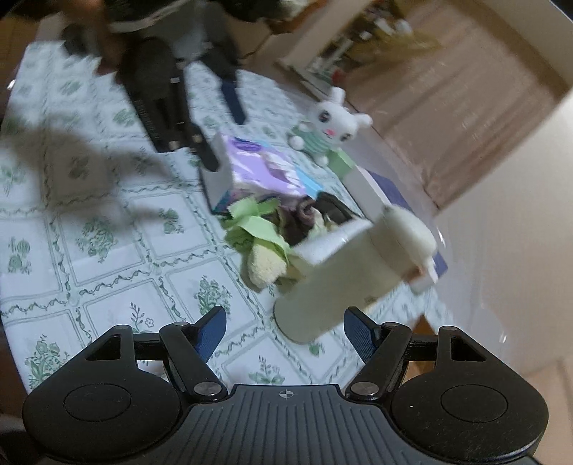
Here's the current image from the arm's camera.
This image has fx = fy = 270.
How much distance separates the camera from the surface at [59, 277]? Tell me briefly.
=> The surface at [59, 277] sits 166 millimetres from the camera.
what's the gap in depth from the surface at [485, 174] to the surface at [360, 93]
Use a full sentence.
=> Along the optical axis, the surface at [360, 93] is offset behind the surface at [485, 174] by 924 millimetres.
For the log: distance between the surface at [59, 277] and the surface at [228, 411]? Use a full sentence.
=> The real-world distance between the surface at [59, 277] and the surface at [228, 411] is approximately 213 millimetres.
